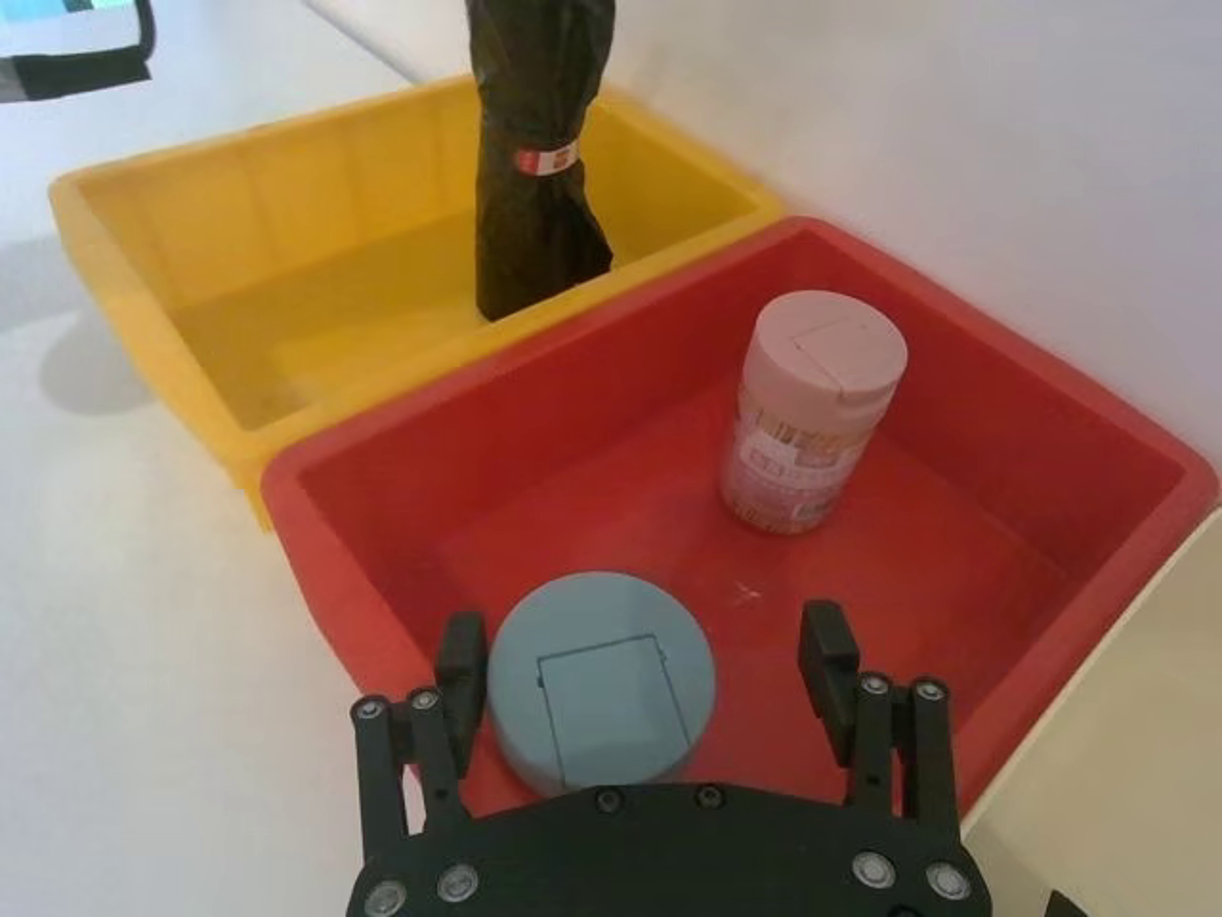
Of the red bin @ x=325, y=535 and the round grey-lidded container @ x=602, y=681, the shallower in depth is the round grey-lidded container.
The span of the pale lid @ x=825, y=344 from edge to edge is 46 millimeters.
